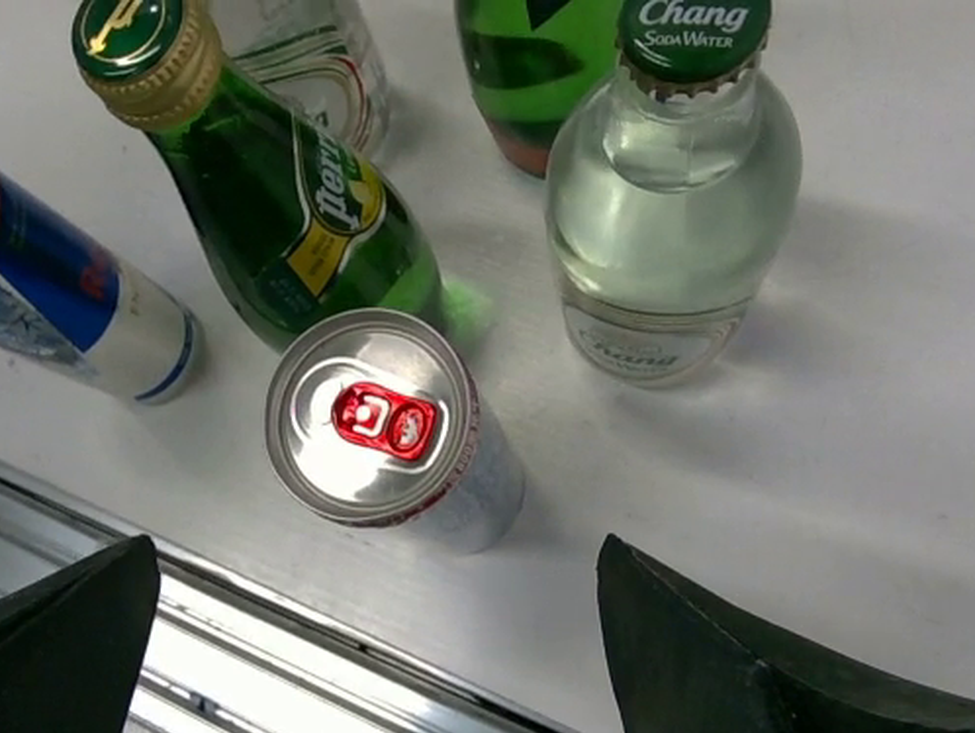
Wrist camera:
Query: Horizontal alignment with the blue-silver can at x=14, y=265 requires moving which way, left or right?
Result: left
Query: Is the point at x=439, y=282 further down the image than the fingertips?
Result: No
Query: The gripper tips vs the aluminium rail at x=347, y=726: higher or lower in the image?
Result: Higher
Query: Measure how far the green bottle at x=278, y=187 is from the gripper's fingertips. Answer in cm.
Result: 10.3
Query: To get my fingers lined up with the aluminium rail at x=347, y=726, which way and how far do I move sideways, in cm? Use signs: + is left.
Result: 1.6
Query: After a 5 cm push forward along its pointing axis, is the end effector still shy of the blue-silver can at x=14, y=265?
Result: Yes
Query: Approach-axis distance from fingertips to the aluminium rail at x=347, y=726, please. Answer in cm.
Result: 3.4
